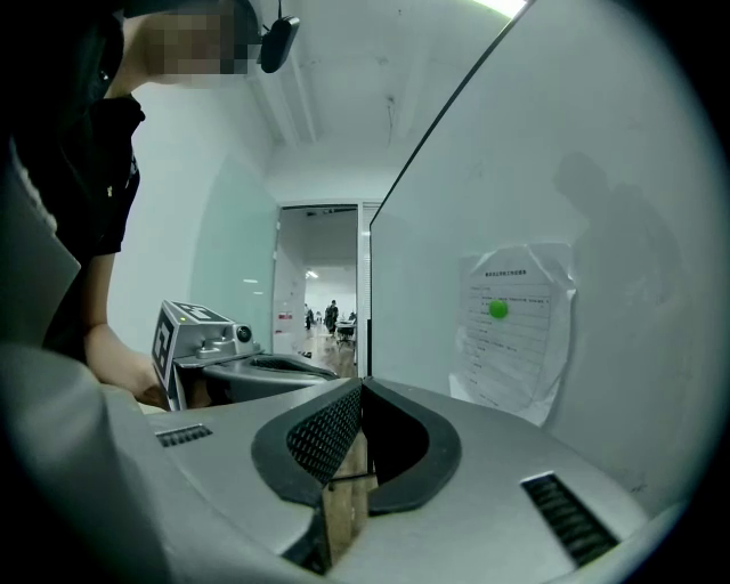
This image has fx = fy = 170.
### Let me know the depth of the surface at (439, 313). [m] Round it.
0.4m.

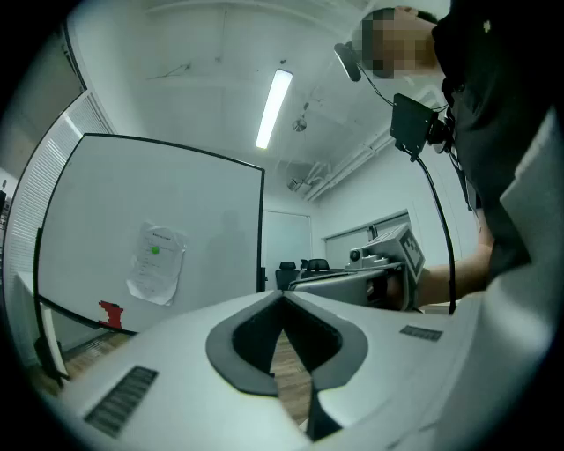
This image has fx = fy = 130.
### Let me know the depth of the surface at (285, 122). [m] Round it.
2.2m.

